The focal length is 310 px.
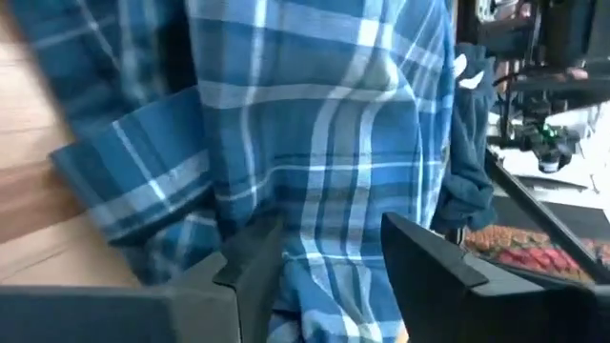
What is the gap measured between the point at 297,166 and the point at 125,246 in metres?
0.055

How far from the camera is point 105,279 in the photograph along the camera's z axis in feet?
0.296

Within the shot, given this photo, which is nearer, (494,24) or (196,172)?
(196,172)

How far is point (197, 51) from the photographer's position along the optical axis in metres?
0.076

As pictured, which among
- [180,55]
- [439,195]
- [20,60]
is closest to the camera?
[20,60]

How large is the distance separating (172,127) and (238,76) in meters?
0.024

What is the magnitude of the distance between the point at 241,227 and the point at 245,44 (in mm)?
53

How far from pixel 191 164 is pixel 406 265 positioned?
0.068 m

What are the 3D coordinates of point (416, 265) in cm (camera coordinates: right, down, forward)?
(2.8, 2.4, 8.0)

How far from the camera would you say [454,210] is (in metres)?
0.345

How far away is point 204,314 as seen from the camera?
0.144 ft

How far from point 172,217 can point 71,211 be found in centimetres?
2.5

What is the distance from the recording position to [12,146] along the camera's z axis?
2.78 inches

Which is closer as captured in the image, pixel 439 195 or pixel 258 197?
pixel 258 197

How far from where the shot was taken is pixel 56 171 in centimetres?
7.7

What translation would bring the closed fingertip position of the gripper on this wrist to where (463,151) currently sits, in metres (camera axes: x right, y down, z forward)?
(0.156, -0.043, 0.217)

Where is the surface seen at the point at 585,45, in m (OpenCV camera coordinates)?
(0.318, -0.147, 0.349)

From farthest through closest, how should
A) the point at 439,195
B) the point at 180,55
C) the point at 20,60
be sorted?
the point at 439,195
the point at 180,55
the point at 20,60

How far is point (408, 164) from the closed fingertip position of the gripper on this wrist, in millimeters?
35

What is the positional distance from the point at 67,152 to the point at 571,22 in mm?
483

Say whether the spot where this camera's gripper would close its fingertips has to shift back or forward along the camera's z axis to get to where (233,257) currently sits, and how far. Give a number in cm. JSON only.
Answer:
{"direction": "back", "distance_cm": 3.9}

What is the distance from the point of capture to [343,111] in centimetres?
9.5

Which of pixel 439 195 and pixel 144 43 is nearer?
pixel 144 43

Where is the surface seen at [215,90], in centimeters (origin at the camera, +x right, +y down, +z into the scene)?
(-2.4, -2.2, 8.0)

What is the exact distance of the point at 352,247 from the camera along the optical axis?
4.34 inches

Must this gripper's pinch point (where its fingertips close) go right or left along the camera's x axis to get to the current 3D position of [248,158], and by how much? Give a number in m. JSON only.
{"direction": "left", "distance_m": 0.027}

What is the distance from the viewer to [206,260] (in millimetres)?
68
